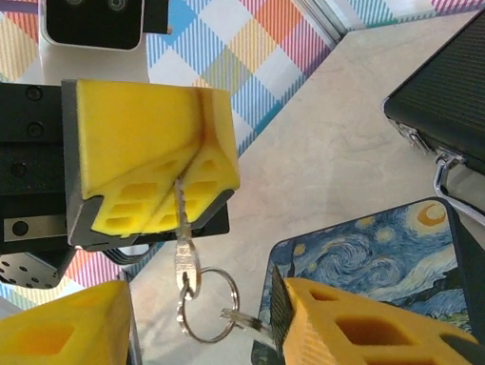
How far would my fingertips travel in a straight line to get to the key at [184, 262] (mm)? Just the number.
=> 13
